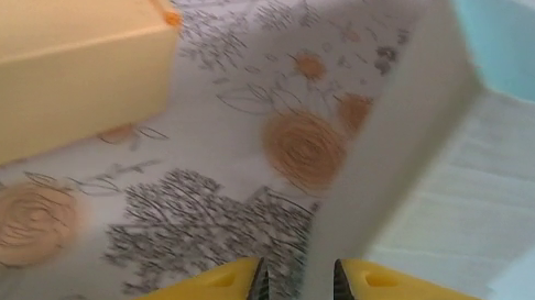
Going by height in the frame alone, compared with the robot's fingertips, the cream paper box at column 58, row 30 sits higher.
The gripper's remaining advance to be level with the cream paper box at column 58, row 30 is 0.05 m.
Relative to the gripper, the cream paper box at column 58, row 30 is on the left.
